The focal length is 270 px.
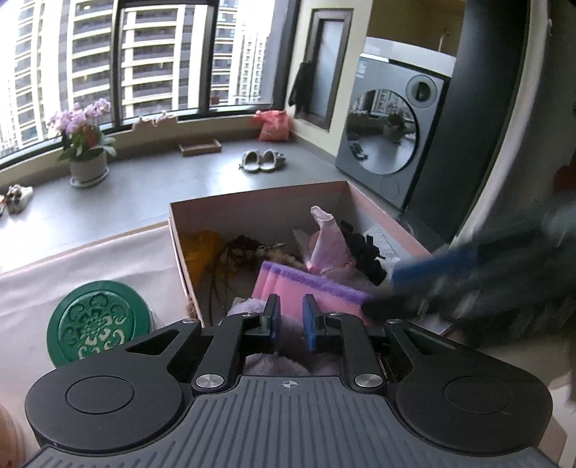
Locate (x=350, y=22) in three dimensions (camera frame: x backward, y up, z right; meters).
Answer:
(-1.437, 1.540, 0.435)

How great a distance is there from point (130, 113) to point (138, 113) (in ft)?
0.221

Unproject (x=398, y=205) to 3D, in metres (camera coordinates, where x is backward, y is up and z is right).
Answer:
(-1.574, 0.192, 0.678)

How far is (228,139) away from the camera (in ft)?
6.943

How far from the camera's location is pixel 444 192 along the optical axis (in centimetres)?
129.0

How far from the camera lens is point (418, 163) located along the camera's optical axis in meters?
1.387

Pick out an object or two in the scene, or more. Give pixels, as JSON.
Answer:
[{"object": "fluffy lavender cloth", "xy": [248, 306]}]

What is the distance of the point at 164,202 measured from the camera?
1.302 metres

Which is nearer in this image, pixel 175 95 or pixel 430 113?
pixel 430 113

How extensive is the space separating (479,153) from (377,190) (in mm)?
761

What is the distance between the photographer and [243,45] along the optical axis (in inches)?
72.20

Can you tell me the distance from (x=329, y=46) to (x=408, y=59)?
0.739 metres

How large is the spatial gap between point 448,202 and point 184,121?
75.64 inches

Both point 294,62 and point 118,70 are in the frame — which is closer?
point 118,70

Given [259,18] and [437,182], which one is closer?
[437,182]

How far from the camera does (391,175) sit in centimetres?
156.3

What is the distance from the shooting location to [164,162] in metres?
1.656

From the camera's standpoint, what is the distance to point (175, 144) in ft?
6.190
